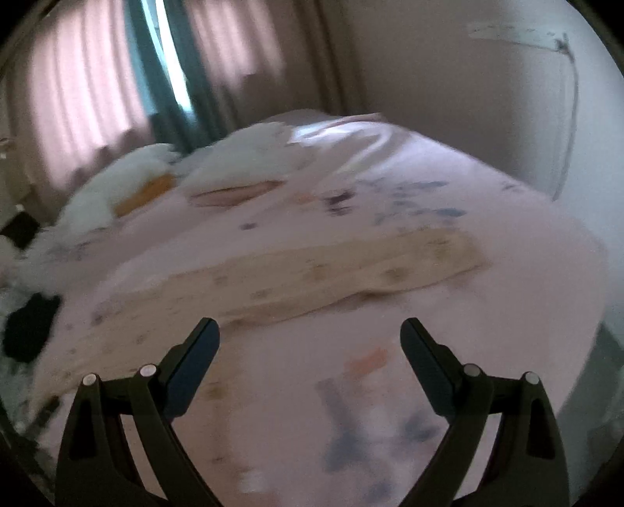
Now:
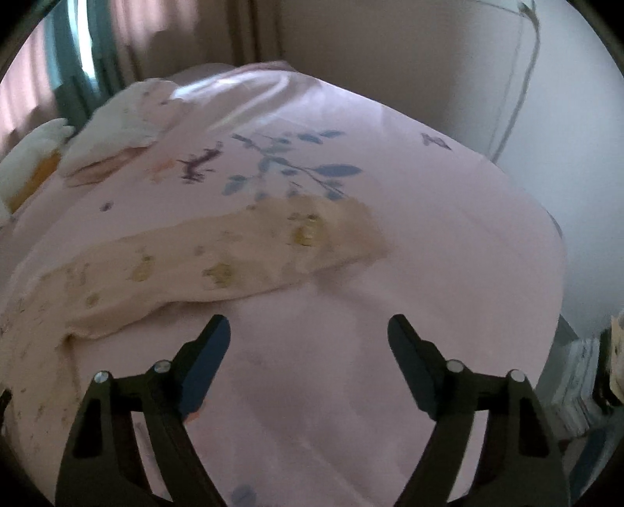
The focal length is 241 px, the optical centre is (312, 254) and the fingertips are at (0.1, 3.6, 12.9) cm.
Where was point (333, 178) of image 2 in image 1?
[448, 218]
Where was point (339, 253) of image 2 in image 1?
[462, 265]
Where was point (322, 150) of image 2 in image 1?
[435, 197]
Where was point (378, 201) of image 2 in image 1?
[480, 233]
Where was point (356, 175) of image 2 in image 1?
[463, 216]
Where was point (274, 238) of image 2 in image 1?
[421, 255]
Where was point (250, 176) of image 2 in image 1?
[389, 213]
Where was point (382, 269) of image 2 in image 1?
[488, 274]
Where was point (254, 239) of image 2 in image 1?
[407, 255]
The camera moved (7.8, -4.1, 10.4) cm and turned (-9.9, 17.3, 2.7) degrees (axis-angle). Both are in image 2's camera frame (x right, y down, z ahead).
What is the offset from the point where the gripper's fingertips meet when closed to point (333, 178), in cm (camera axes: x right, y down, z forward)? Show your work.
Same point in image 1: (448, 218)
Lens distortion: too large to triangulate
Estimated depth ≈ 24.8 cm
Right of the camera ≈ 2.2 cm
Down from the camera ≈ -8.2 cm
Offset = (right, down, depth) − fingertips = (2.2, -8.2, 24.8) − (0.1, 3.6, 12.9) = (2.1, -11.8, 11.9) cm
Is that point where the fingertips would close? no
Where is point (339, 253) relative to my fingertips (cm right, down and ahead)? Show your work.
Same point in image 1: (462, 265)
Lens distortion: too large to triangulate
Estimated depth ≈ 18.8 cm
Right of the camera = (x − centre x) × depth ÷ focal length = (339 − 312) × 18.8 ÷ 241 = 2.1 cm
Down from the camera = (y − centre y) × depth ÷ focal length = (253 − 254) × 18.8 ÷ 241 = -0.1 cm
Offset = (right, down, depth) − fingertips = (2.1, -0.1, 18.8) − (0.1, 3.6, 12.9) = (2.0, -3.7, 5.9) cm
Is that point where the fingertips would close? no
